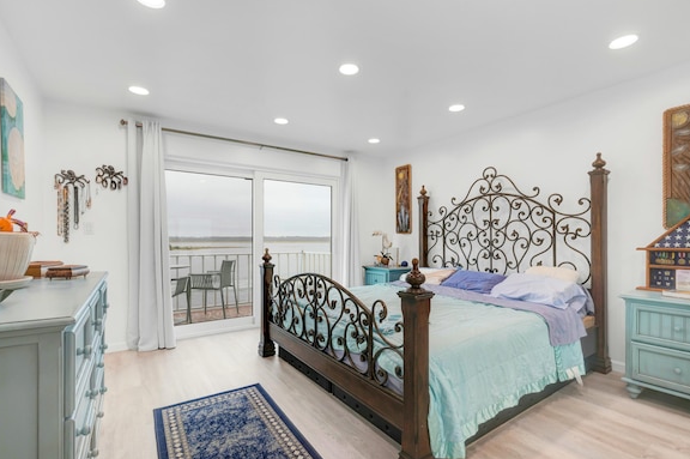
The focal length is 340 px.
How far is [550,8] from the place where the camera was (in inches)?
79.8

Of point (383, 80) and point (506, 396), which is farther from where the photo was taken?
point (383, 80)

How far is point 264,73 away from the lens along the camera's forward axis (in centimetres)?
288

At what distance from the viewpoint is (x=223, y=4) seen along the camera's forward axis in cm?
204

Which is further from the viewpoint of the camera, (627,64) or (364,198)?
(364,198)

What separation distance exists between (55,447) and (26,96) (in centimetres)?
296

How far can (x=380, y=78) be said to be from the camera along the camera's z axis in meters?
2.93

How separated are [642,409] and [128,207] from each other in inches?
191

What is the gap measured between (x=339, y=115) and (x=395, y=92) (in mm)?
798

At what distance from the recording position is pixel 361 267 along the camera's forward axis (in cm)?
528

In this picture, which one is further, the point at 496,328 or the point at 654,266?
the point at 654,266

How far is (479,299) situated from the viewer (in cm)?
307

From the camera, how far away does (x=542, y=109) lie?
357cm

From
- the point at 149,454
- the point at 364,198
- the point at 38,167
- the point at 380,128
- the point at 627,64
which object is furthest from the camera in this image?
the point at 364,198

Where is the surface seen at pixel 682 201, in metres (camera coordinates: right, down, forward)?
(2.64, -0.21, 2.62)

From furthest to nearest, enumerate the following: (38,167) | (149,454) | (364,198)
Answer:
1. (364,198)
2. (38,167)
3. (149,454)

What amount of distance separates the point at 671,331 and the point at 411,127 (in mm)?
3098

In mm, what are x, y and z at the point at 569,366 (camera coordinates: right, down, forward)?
(1658, 1008, 2469)

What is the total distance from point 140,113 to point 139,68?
3.64ft

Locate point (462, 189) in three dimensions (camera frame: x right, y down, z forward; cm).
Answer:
(151, -50, 437)

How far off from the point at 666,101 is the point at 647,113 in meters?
0.14

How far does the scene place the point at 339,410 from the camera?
7.86ft

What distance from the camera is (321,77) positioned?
2.93 metres
